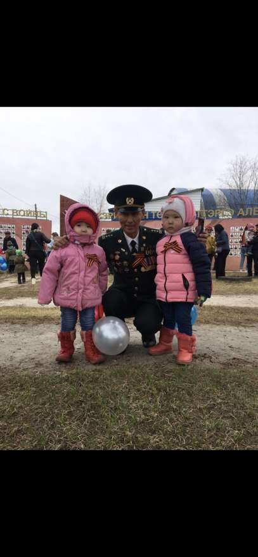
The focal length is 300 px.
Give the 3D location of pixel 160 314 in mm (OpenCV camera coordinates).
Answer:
(298, 337, 2805)

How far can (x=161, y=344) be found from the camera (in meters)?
2.77

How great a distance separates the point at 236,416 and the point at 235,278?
7.49 meters

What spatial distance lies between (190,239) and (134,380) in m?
1.23

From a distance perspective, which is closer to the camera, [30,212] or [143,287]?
[143,287]

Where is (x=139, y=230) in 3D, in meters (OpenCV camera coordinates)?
(0.10, -0.47, 2.90)

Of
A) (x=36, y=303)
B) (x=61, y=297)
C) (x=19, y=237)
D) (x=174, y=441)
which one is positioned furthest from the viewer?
(x=19, y=237)

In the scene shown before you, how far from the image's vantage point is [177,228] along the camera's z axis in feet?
8.53

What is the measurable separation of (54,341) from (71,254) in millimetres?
1126

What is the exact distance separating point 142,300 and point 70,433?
1.57 metres

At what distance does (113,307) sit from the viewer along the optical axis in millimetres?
2830

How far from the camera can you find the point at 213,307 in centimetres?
512

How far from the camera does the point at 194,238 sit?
2557 millimetres

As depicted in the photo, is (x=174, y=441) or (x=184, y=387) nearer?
(x=174, y=441)

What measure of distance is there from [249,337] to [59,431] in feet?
8.10

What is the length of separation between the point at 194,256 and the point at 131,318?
7.52ft

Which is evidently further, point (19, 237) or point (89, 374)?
point (19, 237)

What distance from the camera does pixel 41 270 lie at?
9266 mm

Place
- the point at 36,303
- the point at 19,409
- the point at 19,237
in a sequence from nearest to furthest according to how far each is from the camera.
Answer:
the point at 19,409 → the point at 36,303 → the point at 19,237

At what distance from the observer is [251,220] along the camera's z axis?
46.9ft

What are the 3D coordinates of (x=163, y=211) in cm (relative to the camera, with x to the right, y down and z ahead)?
(30, -59, 265)

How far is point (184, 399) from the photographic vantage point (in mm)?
1862

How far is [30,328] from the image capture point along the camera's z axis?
12.4 ft
